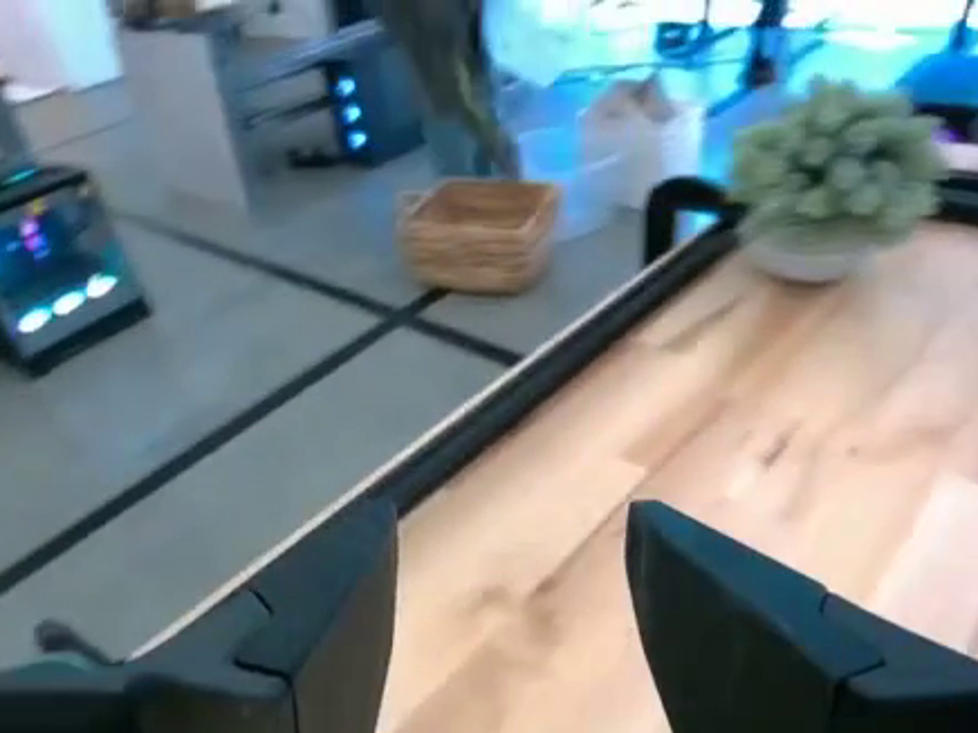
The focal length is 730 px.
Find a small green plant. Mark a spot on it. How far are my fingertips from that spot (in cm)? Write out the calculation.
Where the fingertips would meet: at (521, 537), depth: about 11.0 cm
Small green plant: at (837, 171), depth: about 48.9 cm
Ahead = object depth - fingertip depth = 48.9 - 11.0 = 37.9 cm
Right of the fingertips: about 25.1 cm
Down from the fingertips: about -18.1 cm
Distance = sqrt(ahead^2 + right^2 + down^2) = sqrt(37.9^2 + 25.1^2 + (-18.1)^2) = 48.9 cm
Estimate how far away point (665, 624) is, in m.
0.090
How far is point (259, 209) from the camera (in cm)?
321.4
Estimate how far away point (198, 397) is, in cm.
210.4
